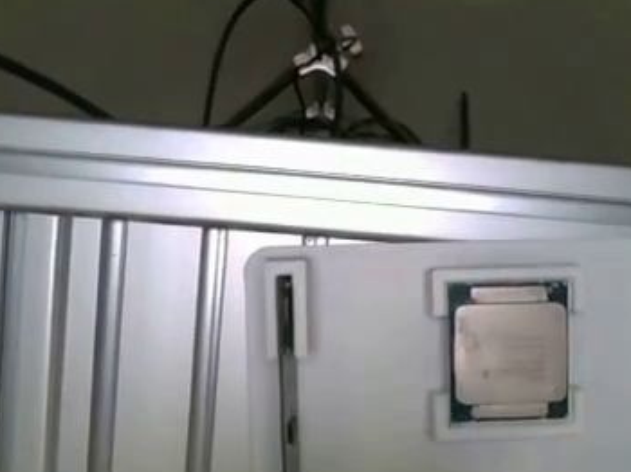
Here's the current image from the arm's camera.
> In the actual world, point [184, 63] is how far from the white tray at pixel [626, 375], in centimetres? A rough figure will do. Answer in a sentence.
The straight-line distance between point [184, 63] and the white tray at pixel [626, 375] is 98 cm.
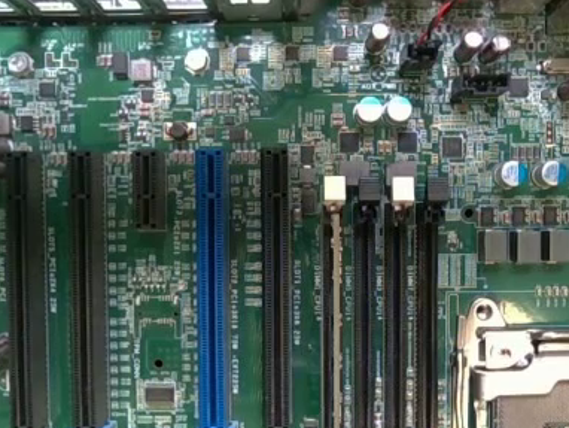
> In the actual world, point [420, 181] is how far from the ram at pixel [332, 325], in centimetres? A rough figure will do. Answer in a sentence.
The straight-line distance between point [420, 181] and the ram at pixel [332, 325] is 6 cm.
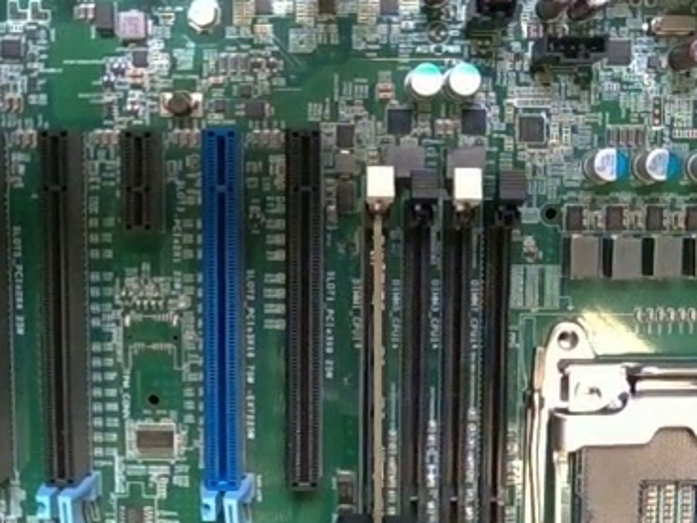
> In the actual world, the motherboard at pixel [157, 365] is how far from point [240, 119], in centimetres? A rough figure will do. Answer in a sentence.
The straight-line distance between the motherboard at pixel [157, 365] and point [240, 119] is 7 cm.
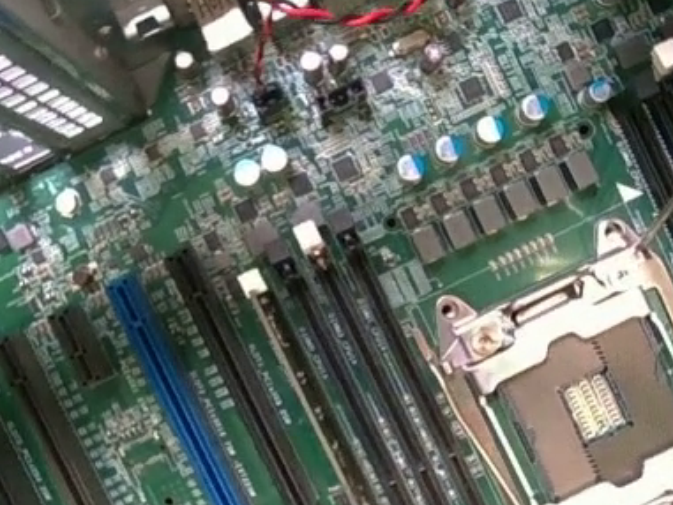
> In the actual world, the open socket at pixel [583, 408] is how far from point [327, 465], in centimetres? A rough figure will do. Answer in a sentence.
The straight-line distance between the open socket at pixel [583, 408] and point [327, 465] is 8 cm.
